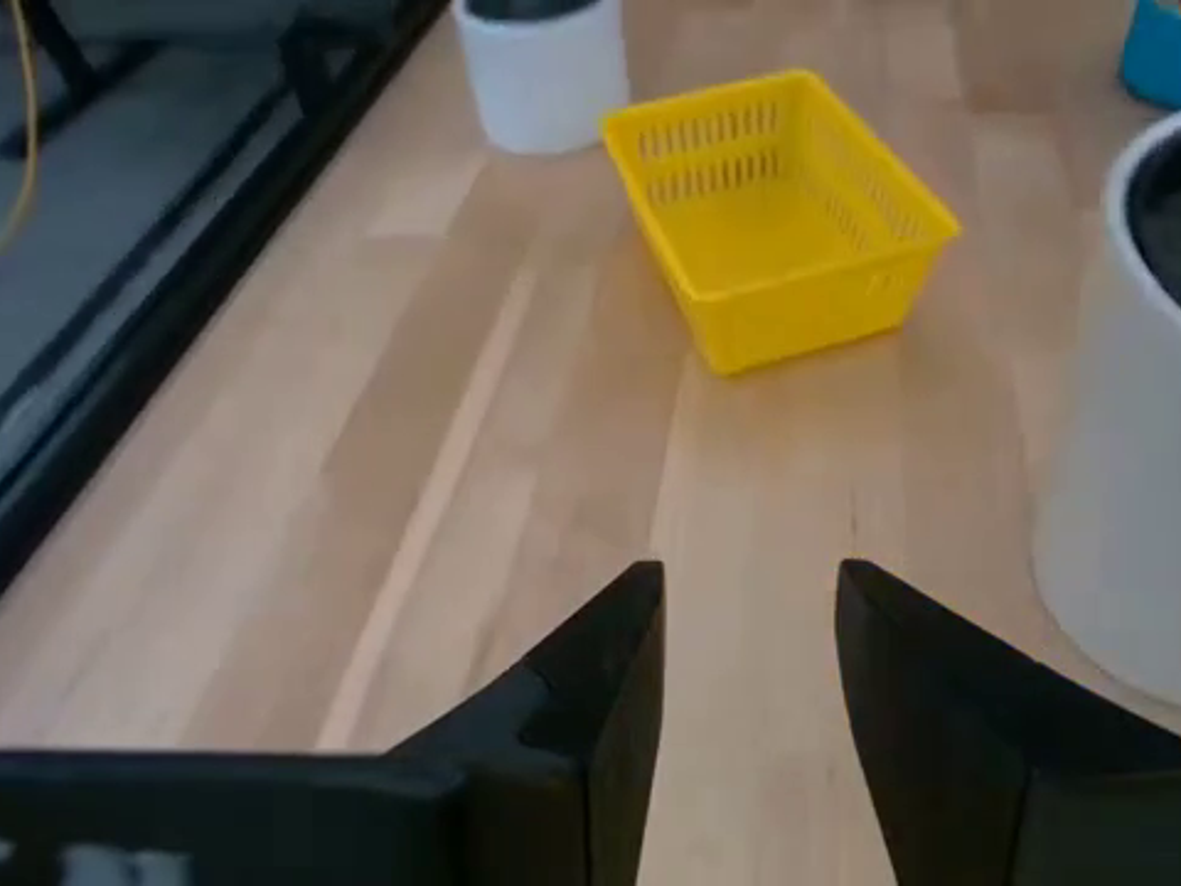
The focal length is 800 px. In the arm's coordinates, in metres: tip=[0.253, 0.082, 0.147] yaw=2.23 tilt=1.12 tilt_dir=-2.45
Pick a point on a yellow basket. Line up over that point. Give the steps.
Yellow basket: at (795, 225)
Going straight down, the gripper lands: below the image
Offset right in the image ≈ 0.045 m
Offset up in the image ≈ 0.311 m
Image right, in the arm's axes = (cos(yaw), sin(yaw)) = (cos(2.23), sin(2.23)) = (-0.612, 0.790)
Image up, in the arm's axes = (-sin(yaw), cos(yaw)) = (-0.790, -0.612)
Move = offset right × image right + offset up × image up = 0.045 × (-0.612, 0.790) + 0.311 × (-0.790, -0.612) = (-0.273, -0.155) m
Target = tip + move = (0.253, 0.082) + (-0.273, -0.155) = (-0.020, -0.073) m
Length of the move = √((-0.273)² + (-0.155)²) = 0.314 m
Lined up already (within 0.02 m)? 0.314 ≥ 0.02, so no
